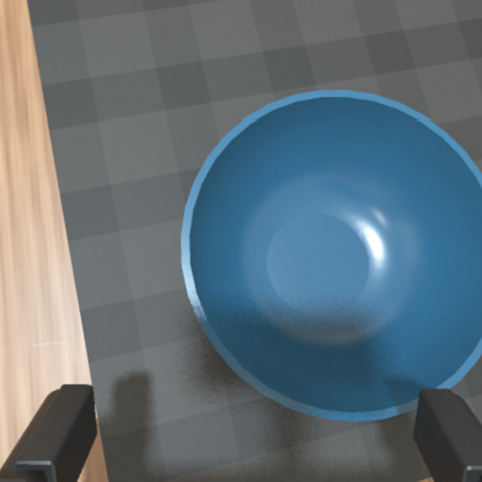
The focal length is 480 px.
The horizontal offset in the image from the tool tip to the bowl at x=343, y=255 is 4.4 centimetres right.
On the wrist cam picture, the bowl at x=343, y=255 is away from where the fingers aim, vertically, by 1.6 centimetres up.
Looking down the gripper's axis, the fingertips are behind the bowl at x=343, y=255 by 9.4 centimetres.
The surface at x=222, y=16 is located 20.0 centimetres from the end effector's fingertips.
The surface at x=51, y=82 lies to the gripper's left.
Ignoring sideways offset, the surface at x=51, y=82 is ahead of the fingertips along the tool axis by 12.6 centimetres.
